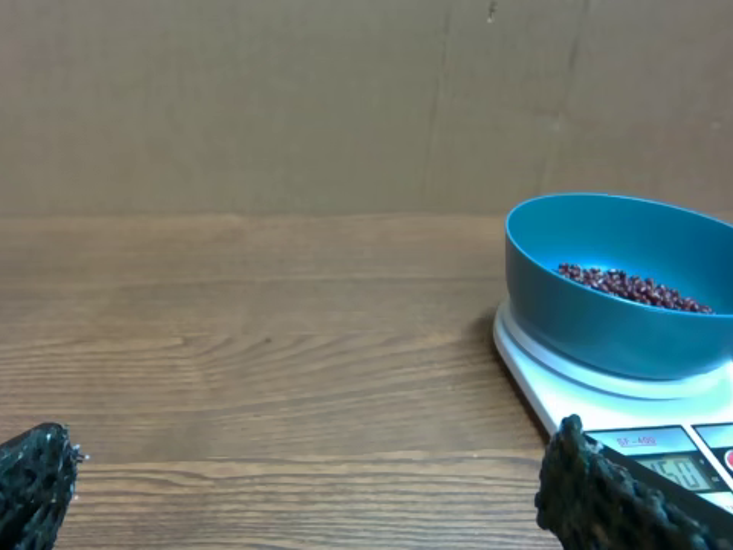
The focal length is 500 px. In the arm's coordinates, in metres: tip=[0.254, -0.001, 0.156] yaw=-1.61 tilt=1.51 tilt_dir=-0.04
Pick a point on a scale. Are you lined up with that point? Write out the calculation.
Scale: pixel (703, 427)
Spot straight below the gripper: below the picture
Gap right in the picture ≈ 0.235 m
Gap up in the picture ≈ 0.144 m
Picture right, in the arm's axes = (cos(yaw), sin(yaw)) = (cos(-1.61), sin(-1.61)) = (-0.039, -0.999)
Picture up, in the arm's axes = (-sin(yaw), cos(yaw)) = (0.999, -0.039)
Move = gap right × picture right + gap up × picture up = 0.235 × (-0.039, -0.999) + 0.144 × (0.999, -0.039) = (0.135, -0.240) m
Goal = tip + move = (0.254, -0.001) + (0.135, -0.240) = (0.389, -0.241) m
Distance to move = √(0.135² + (-0.240)²) = 0.275 m
Lined up (within 0.02 m)? 0.275 ≥ 0.02, so no
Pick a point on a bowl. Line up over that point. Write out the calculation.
Bowl: pixel (645, 237)
Spot straight below the gripper: below the picture
Gap right in the picture ≈ 0.259 m
Gap up in the picture ≈ 0.284 m
Picture right, in the arm's axes = (cos(yaw), sin(yaw)) = (cos(-1.61), sin(-1.61)) = (-0.039, -0.999)
Picture up, in the arm's axes = (-sin(yaw), cos(yaw)) = (0.999, -0.039)
Move = gap right × picture right + gap up × picture up = 0.259 × (-0.039, -0.999) + 0.284 × (0.999, -0.039) = (0.274, -0.270) m
Goal = tip + move = (0.254, -0.001) + (0.274, -0.270) = (0.528, -0.271) m
Distance to move = √(0.274² + (-0.270)²) = 0.385 m
Lined up already (within 0.02 m)? 0.385 ≥ 0.02, so no
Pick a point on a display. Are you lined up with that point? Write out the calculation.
Display: pixel (675, 466)
Spot straight below the gripper: below the picture
Gap right in the picture ≈ 0.203 m
Gap up in the picture ≈ 0.119 m
Picture right, in the arm's axes = (cos(yaw), sin(yaw)) = (cos(-1.61), sin(-1.61)) = (-0.039, -0.999)
Picture up, in the arm's axes = (-sin(yaw), cos(yaw)) = (0.999, -0.039)
Move = gap right × picture right + gap up × picture up = 0.203 × (-0.039, -0.999) + 0.119 × (0.999, -0.039) = (0.111, -0.207) m
Goal = tip + move = (0.254, -0.001) + (0.111, -0.207) = (0.365, -0.208) m
Distance to move = √(0.111² + (-0.207)²) = 0.235 m
Lined up (within 0.02 m)? 0.235 ≥ 0.02, so no
